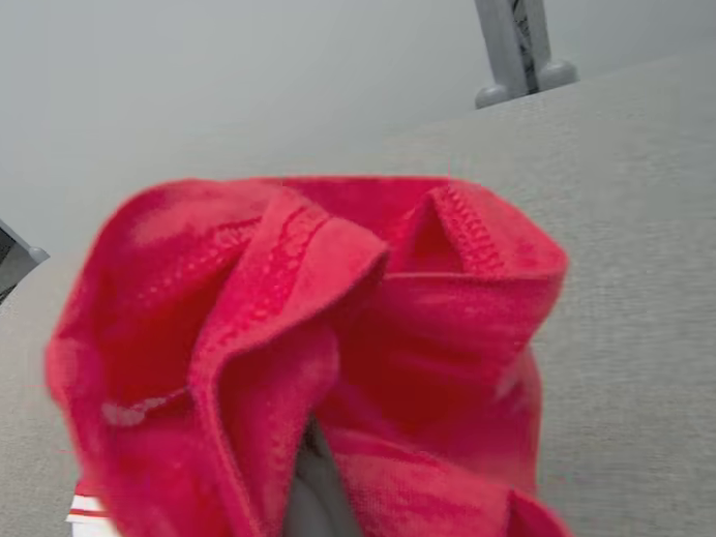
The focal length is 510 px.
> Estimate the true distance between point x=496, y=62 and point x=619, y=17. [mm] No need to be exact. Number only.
121
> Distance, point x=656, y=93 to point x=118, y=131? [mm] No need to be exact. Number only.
692
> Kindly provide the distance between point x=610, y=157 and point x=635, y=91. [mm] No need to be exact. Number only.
78
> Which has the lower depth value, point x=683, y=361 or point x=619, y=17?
point x=683, y=361
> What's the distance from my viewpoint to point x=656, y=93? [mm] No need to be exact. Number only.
371
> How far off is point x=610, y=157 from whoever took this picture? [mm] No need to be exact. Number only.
336
